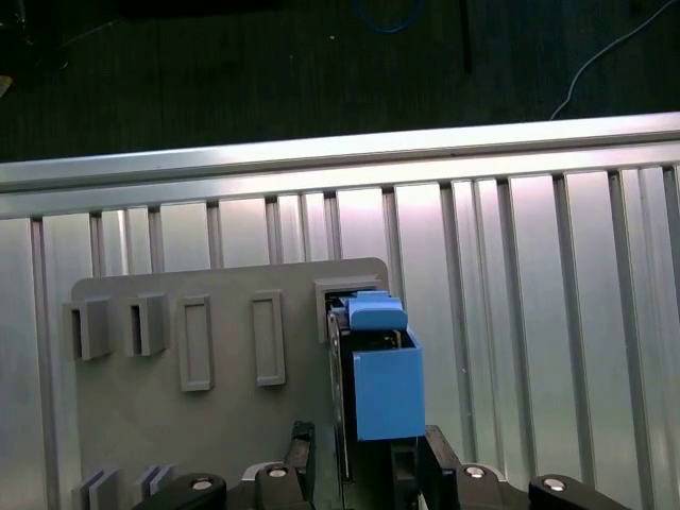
closer to viewer the table @ [510, 267] vs the disk @ [388, 394]: The disk
the table @ [510, 267]–the disk @ [388, 394] distance: 0.20 meters
sensor-to-point at [527, 22] distance: 1.13 meters
the point at [477, 90] camera range: 1.11 meters
